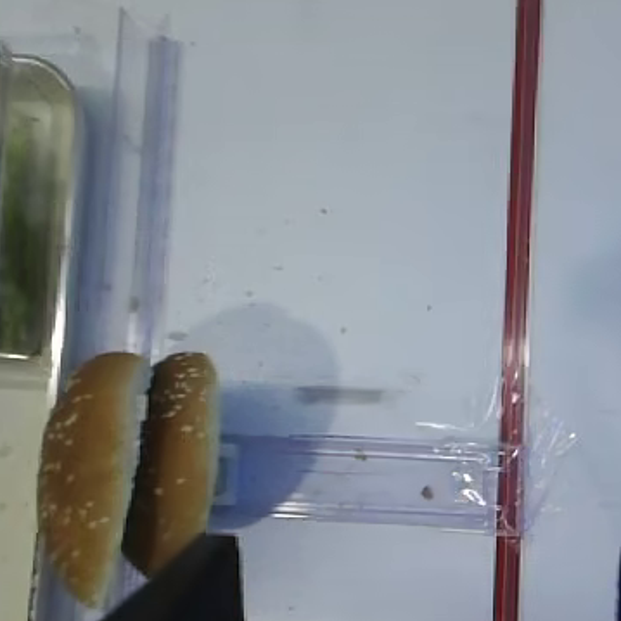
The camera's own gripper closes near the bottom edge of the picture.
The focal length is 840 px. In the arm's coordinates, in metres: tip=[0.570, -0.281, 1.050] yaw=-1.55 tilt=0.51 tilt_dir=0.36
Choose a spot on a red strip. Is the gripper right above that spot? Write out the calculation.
Red strip: pixel (528, 6)
Going straight down, the gripper lands at: (529, 501)
Offset right in the image ≈ 0.001 m
Offset up in the image ≈ 0.221 m
Image right, in the arm's axes = (cos(yaw), sin(yaw)) = (cos(-1.55), sin(-1.55)) = (0.021, -1.000)
Image up, in the arm's axes = (-sin(yaw), cos(yaw)) = (1.000, 0.021)
Move = offset right · image right + offset up · image up = 0.001 · (0.021, -1.000) + 0.221 · (1.000, 0.021) = (0.221, 0.004) m
Target = tip + move = (0.570, -0.281) + (0.221, 0.004) = (0.791, -0.277) m
Length of the move = √(0.221² + 0.004²) = 0.221 m
Lined up (within 0.02 m)? 0.221 ≥ 0.02, so no
